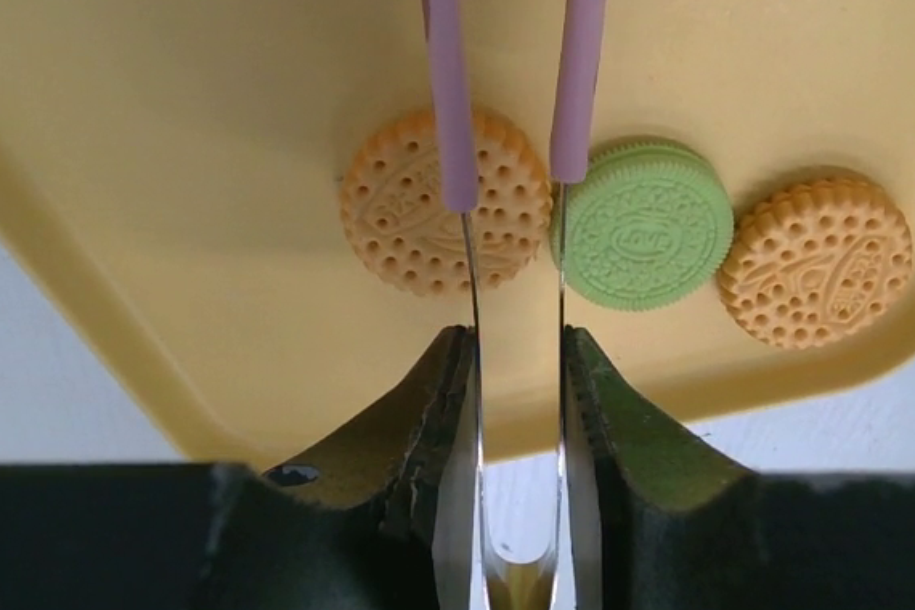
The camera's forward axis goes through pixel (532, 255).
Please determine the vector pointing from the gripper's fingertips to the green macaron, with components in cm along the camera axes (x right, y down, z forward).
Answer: 3.0, -2.8, 1.6
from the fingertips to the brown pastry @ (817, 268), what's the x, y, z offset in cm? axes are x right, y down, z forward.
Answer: 7.3, -1.5, 2.4
